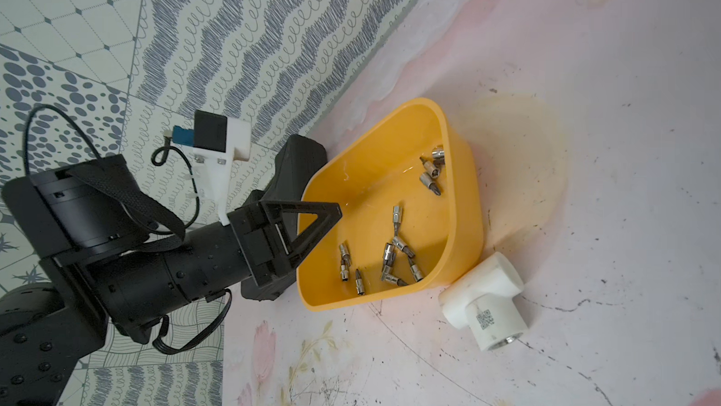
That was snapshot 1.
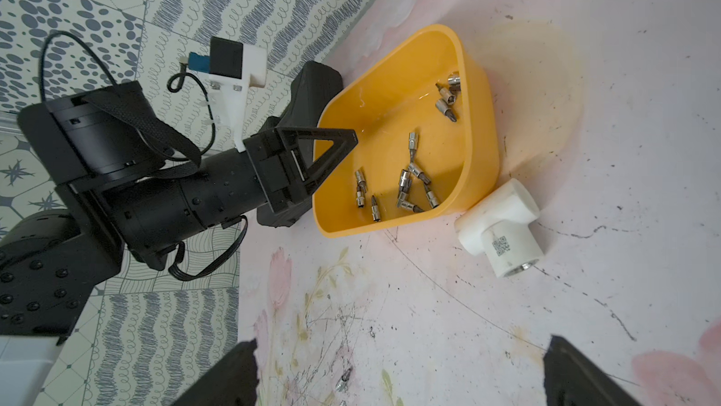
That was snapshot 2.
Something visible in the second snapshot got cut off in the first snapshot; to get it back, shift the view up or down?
down
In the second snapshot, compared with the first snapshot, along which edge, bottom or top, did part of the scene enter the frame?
bottom
